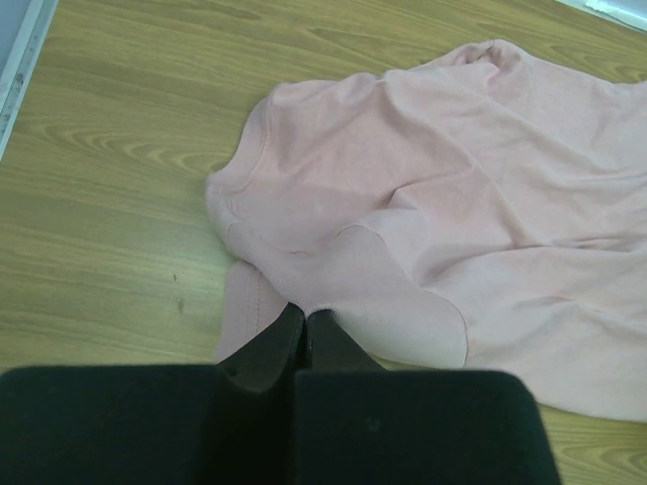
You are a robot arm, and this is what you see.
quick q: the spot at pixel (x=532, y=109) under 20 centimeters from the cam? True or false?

False.

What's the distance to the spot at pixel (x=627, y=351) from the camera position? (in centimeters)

It's about 42.7 centimeters away.

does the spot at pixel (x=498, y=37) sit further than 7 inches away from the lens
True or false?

True.

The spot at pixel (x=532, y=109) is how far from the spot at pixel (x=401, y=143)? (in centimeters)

18.8 centimeters

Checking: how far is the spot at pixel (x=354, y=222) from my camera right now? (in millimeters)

Looks like 335 millimeters.

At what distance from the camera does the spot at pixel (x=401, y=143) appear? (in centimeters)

Close to 37.6 centimeters.

